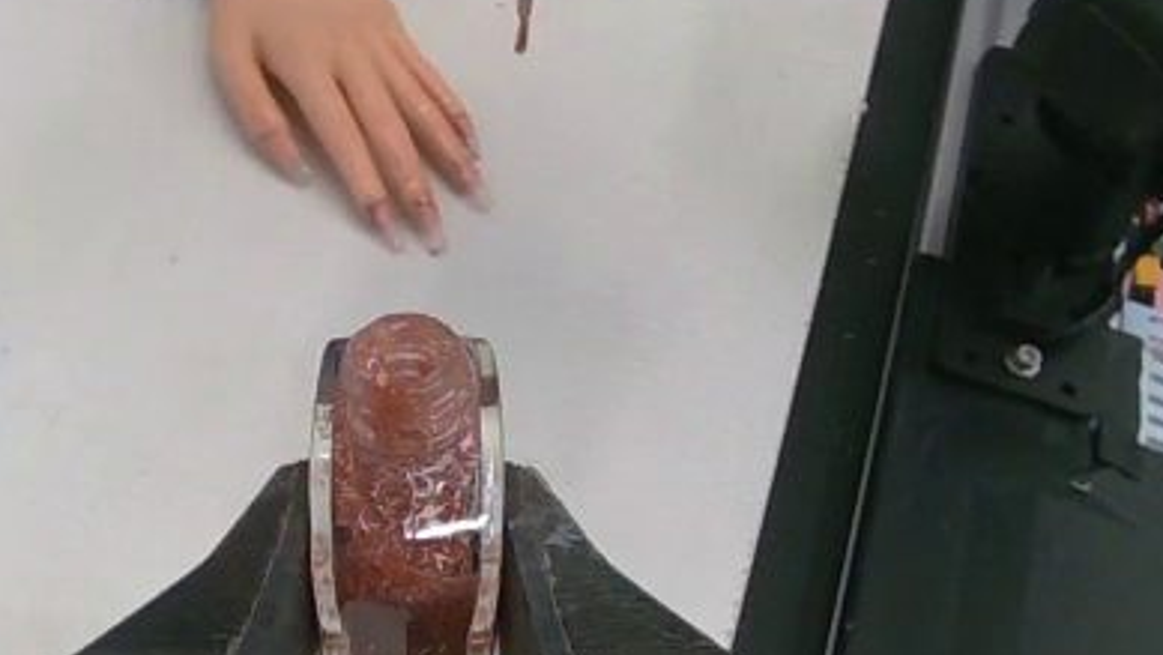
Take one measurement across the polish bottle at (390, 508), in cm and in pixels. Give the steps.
Actual size ≈ 2.0 cm
Edge pixels: (312, 508), (500, 508)
Apparent size = 500 - 312 = 188 px
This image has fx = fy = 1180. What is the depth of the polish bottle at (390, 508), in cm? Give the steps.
Depth = focal length × actual size / apparent size = 1180 × 2.0 / 188 = 12.6 cm
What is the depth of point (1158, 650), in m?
0.424
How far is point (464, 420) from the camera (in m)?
0.128
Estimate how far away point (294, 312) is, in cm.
48.3
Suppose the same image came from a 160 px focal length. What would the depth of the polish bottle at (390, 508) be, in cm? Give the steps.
Depth = focal length × actual size / apparent size = 160 × 2.0 / 188 = 1.7 cm
